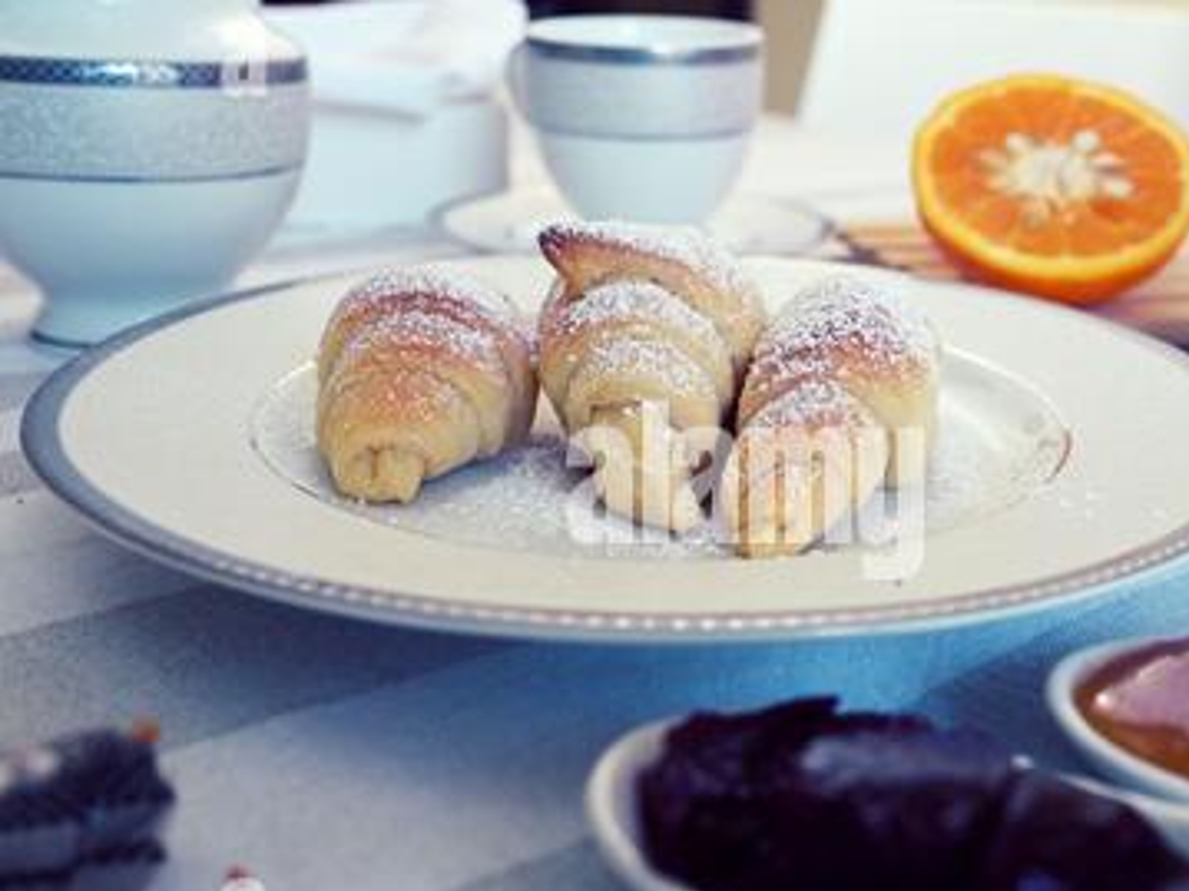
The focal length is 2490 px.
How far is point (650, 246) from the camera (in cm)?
56.0
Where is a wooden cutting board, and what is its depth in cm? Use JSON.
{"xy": [1184, 289], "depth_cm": 70.0}
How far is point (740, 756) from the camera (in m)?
0.413
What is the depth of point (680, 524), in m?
0.507
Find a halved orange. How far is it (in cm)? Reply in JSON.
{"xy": [1054, 187], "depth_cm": 71.1}
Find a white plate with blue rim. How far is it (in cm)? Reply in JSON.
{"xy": [511, 534], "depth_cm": 50.7}
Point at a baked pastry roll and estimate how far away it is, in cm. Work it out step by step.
Location: (644, 359)
Opposite edges: (634, 226), (660, 524)
Size in the image = √((660 - 634)² + (524 - 226)²) = 299 px
True size ≈ 6.5 cm
Distance = focal length × true size / size in the image = 2490 × 6.5 / 299 = 54.1 cm
